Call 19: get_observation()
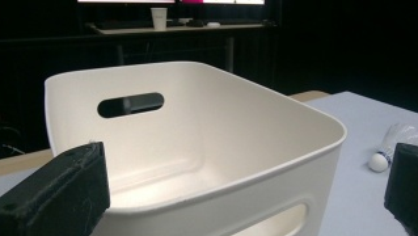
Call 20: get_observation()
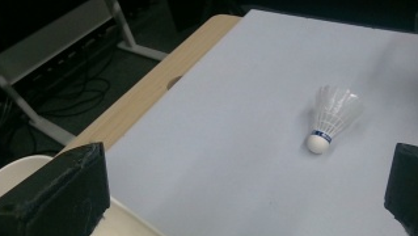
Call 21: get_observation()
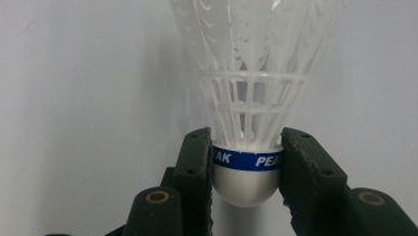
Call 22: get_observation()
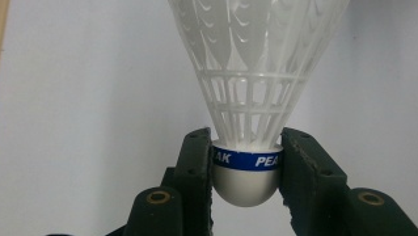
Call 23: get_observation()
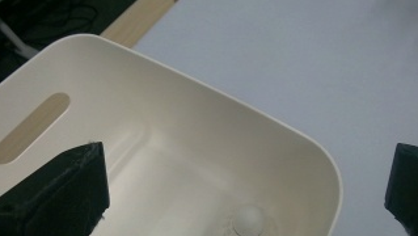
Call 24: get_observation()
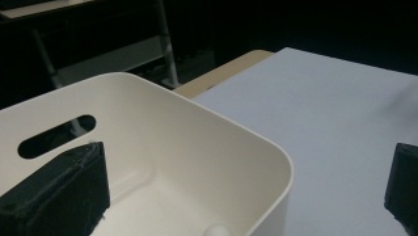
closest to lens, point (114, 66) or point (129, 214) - Point (129, 214).
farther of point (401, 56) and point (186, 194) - Point (401, 56).
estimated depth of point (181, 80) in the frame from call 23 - 0.22 metres.
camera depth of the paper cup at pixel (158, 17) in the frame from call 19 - 1.34 metres.
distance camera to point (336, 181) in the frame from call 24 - 0.36 metres.
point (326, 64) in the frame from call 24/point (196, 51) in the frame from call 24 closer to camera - Point (326, 64) in the frame from call 24.
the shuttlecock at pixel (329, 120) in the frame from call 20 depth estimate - 0.34 metres.
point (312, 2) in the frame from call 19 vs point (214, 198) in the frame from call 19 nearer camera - Point (214, 198) in the frame from call 19.
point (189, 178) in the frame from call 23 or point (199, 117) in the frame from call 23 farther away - Point (189, 178) in the frame from call 23.
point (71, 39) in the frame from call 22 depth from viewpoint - 0.34 metres.
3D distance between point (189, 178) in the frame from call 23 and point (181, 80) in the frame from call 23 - 0.14 metres.
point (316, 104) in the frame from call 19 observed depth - 0.68 metres.
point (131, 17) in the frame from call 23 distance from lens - 0.53 metres.
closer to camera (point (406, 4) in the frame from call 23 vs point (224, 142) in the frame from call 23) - Point (224, 142) in the frame from call 23.
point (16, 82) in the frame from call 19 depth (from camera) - 1.43 metres.
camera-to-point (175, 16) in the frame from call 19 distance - 1.66 metres.
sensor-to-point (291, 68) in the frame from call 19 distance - 1.54 metres.
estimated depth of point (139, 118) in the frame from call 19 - 0.37 metres.
